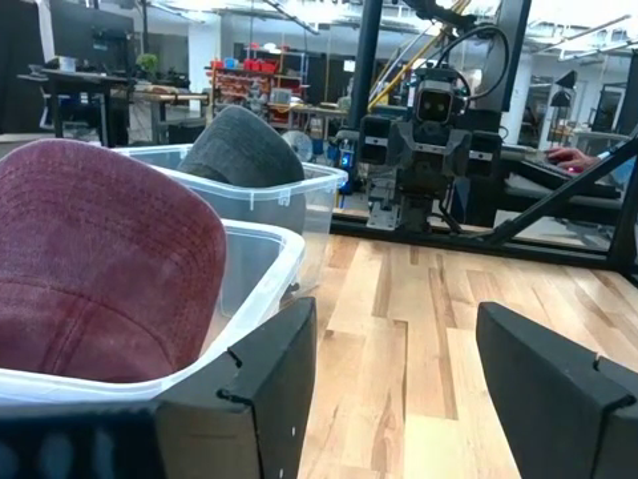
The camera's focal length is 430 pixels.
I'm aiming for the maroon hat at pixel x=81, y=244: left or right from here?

left

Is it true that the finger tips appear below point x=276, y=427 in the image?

no

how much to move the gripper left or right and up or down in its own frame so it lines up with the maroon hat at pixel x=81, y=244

left: 15.7 cm, then down: 2.1 cm

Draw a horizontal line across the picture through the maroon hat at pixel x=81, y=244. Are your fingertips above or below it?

below

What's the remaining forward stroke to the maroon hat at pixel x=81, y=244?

11.2 cm

